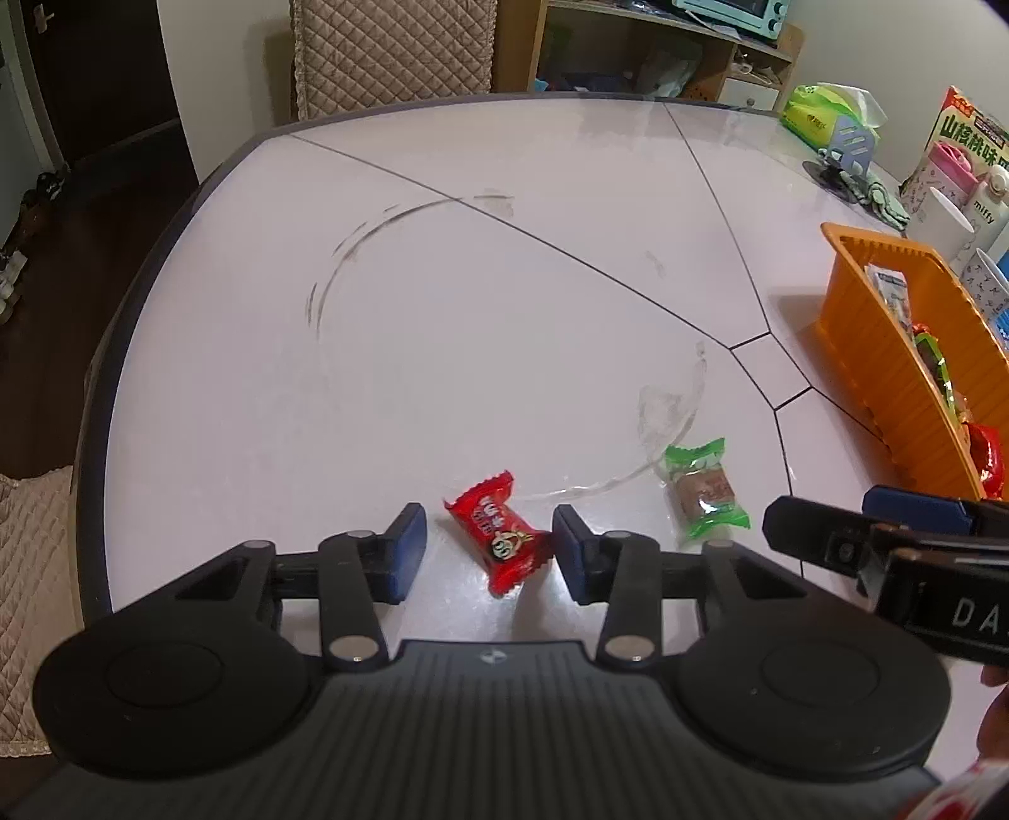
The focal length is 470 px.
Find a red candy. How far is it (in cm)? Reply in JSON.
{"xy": [513, 547], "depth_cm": 16.1}
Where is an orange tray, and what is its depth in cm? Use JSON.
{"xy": [881, 363], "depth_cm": 21.2}
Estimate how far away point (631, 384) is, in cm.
22.7
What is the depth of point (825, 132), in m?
0.472
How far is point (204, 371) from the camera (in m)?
0.207
